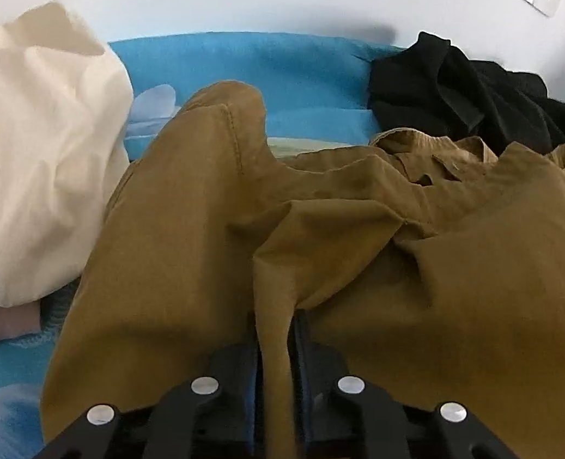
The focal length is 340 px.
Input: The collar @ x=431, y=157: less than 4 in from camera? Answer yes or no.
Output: no
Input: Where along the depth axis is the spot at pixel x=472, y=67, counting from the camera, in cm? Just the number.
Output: 27.0
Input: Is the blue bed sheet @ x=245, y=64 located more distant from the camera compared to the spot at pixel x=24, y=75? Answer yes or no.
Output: yes
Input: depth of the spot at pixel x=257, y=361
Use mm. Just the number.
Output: 88
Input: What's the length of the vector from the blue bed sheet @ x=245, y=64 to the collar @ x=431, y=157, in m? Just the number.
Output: 0.208
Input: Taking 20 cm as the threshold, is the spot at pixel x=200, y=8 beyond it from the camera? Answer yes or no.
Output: yes
